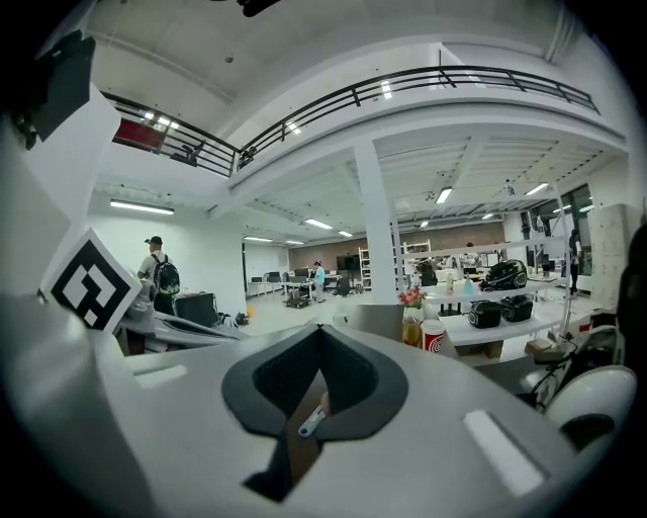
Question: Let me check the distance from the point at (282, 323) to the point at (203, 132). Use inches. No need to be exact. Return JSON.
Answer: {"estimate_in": 178}

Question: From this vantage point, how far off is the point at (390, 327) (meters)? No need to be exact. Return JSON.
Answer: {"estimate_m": 0.72}

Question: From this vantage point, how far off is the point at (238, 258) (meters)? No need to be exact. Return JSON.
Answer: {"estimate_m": 3.77}

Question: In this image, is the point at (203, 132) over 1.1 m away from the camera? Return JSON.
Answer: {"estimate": true}

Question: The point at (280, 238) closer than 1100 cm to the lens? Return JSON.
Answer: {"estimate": true}

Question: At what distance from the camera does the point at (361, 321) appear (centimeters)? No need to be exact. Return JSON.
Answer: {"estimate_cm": 87}

